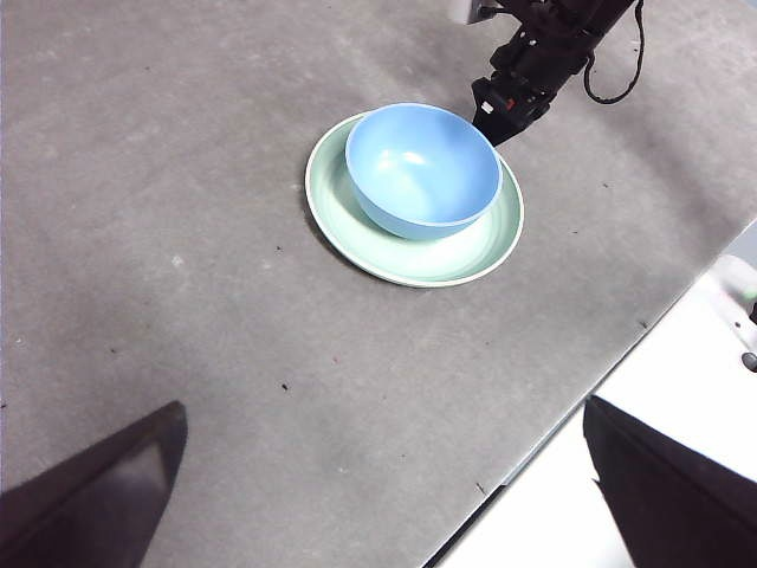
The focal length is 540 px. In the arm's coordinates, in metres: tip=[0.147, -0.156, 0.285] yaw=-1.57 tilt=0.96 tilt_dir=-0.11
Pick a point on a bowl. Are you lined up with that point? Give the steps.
Bowl: at (424, 170)
Where the gripper would land if lowered straight down: (326, 563)
Error right in the image ~ 0.072 m
Error up in the image ~ 0.332 m
Image right, in the arm's axes = (cos(yaw), sin(yaw)) = (cos(-1.57), sin(-1.57)) = (0.001, -1.000)
Image up, in the arm's axes = (-sin(yaw), cos(yaw)) = (1.000, 0.001)
Move = error right * image right + error up * image up = 0.072 * (0.001, -1.000) + 0.332 * (1.000, 0.001) = (0.332, -0.072) m
Goal = tip + move = (0.147, -0.156) + (0.332, -0.072) = (0.479, -0.228) m
Length of the move = sqrt(0.332**2 + (-0.072)**2) = 0.340 m
Lined up (within 0.02 m)? 0.340 >= 0.02, so no
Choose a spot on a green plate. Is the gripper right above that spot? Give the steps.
Green plate: at (458, 259)
Where the gripper would land if lowered straight down: (326, 563)
Error right in the image ~ 0.103 m
Error up in the image ~ 0.242 m
Image right, in the arm's axes = (cos(yaw), sin(yaw)) = (cos(-1.57), sin(-1.57)) = (0.001, -1.000)
Image up, in the arm's axes = (-sin(yaw), cos(yaw)) = (1.000, 0.001)
Move = error right * image right + error up * image up = 0.103 * (0.001, -1.000) + 0.242 * (1.000, 0.001) = (0.242, -0.103) m
Goal = tip + move = (0.147, -0.156) + (0.242, -0.103) = (0.389, -0.259) m
Length of the move = sqrt(0.242**2 + (-0.103)**2) = 0.263 m
Lined up (within 0.02 m)? 0.263 >= 0.02, so no
